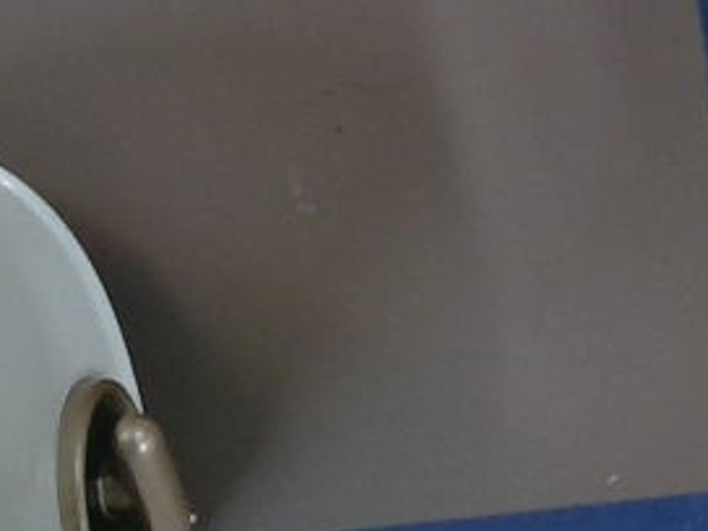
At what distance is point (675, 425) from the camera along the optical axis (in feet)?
0.815

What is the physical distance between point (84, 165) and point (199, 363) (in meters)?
0.048

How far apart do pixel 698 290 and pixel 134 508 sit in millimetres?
113

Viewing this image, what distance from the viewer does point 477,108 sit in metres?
0.233

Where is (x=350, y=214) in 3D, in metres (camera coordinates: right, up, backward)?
(-0.001, 0.010, -0.242)

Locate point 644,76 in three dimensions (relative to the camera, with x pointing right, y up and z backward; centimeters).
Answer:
(5.2, 3.5, -22.8)

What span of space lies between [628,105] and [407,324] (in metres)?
0.060

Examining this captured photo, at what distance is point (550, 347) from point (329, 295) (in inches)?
1.73

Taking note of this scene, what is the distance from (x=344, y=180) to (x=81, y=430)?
0.074m

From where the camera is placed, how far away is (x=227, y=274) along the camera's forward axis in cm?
24.8

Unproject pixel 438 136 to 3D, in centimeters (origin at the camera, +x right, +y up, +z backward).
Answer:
(1.6, 2.5, -23.5)

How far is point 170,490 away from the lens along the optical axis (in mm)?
213

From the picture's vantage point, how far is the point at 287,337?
0.251 meters

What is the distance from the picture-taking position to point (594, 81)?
0.229 meters

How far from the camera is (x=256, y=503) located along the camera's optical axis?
0.263 metres

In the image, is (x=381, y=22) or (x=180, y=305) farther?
(x=180, y=305)

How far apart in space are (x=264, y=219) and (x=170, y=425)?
51 millimetres

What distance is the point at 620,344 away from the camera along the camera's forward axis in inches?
9.62

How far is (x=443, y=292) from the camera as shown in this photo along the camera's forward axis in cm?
24.5
